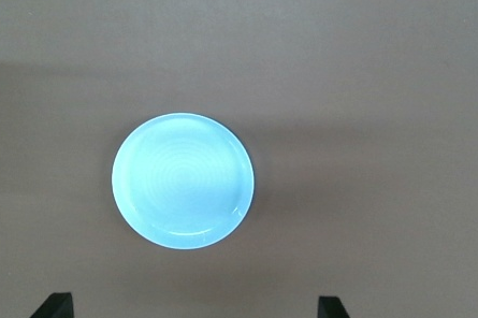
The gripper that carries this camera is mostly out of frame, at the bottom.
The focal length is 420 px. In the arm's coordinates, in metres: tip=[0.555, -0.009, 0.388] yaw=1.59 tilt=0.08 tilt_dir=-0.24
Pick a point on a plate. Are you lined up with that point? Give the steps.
Plate: at (183, 170)
Where the gripper would land: (222, 143)
Offset right in the picture ≈ -0.053 m
Offset up in the picture ≈ -0.036 m
Picture right, in the arm's axes = (cos(yaw), sin(yaw)) = (cos(1.59), sin(1.59)) = (-0.019, 1.000)
Picture up, in the arm's axes = (-sin(yaw), cos(yaw)) = (-1.000, -0.019)
Move = offset right * picture right + offset up * picture up = -0.053 * (-0.019, 1.000) + (-0.036) * (-1.000, -0.019) = (0.037, -0.052) m
New position = tip + move = (0.555, -0.009) + (0.037, -0.052) = (0.592, -0.061) m
Length of the move = sqrt(0.037^2 + (-0.052)^2) = 0.064 m
Lined up (within 0.02 m)? 0.064 >= 0.02, so no
